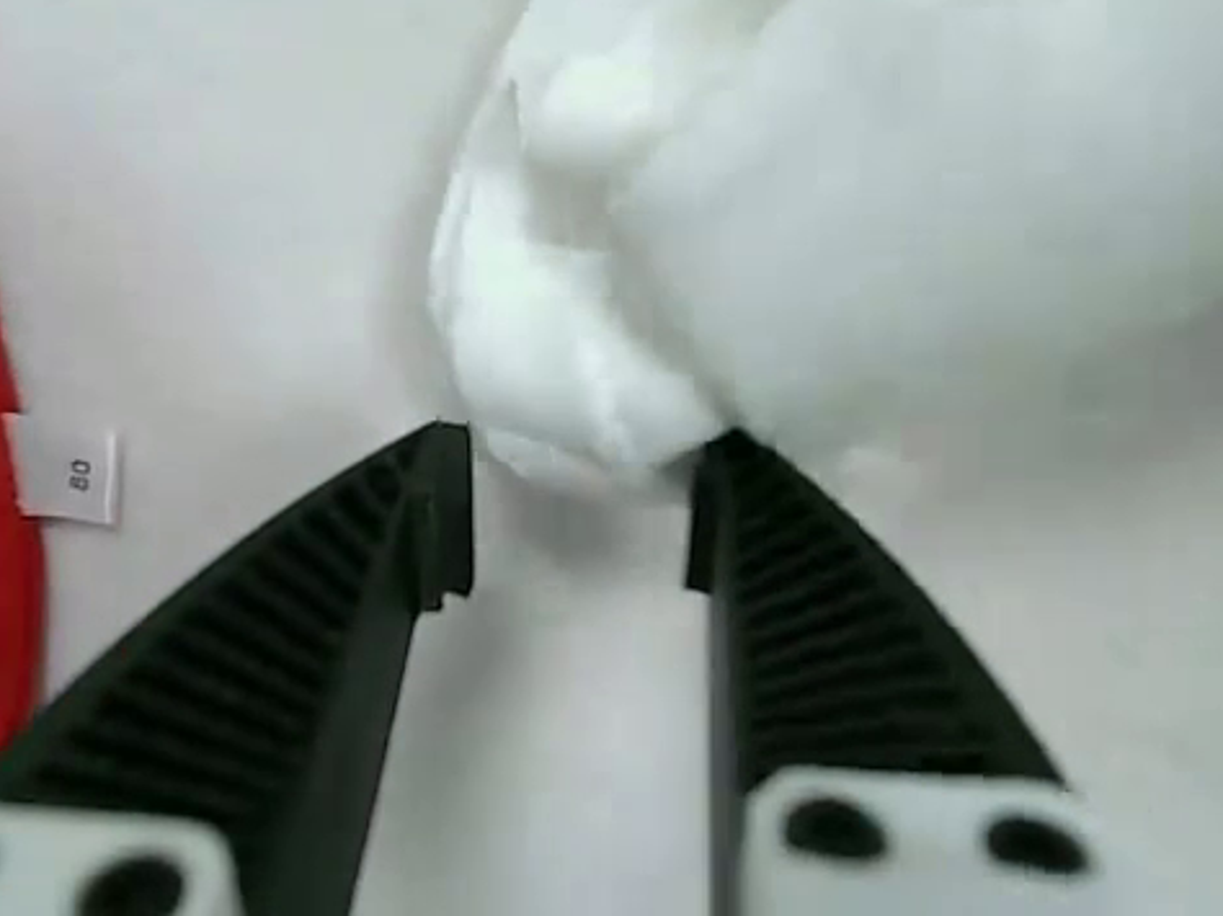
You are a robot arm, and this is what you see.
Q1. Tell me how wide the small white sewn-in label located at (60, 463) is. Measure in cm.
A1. 1.6 cm.

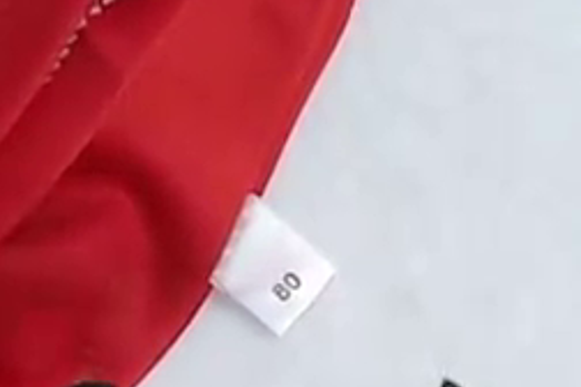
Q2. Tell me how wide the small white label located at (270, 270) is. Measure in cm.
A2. 1.6 cm.

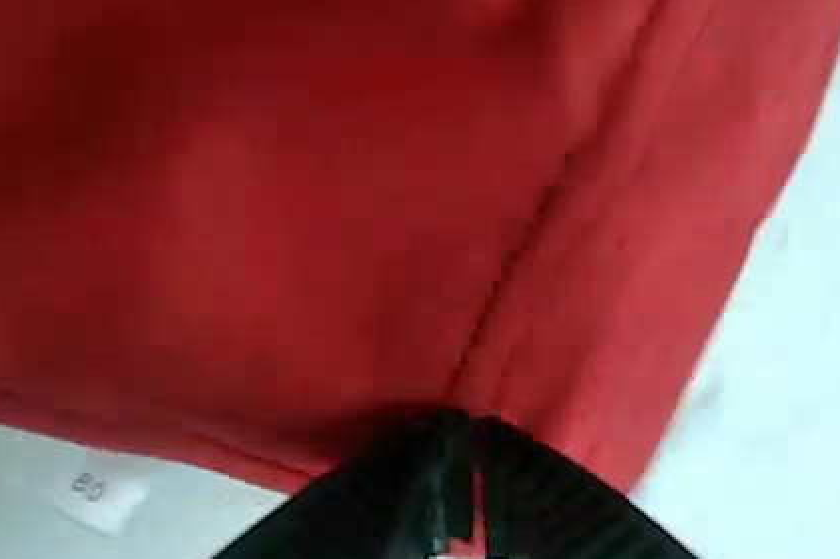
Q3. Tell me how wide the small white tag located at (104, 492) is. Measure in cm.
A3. 1.1 cm.

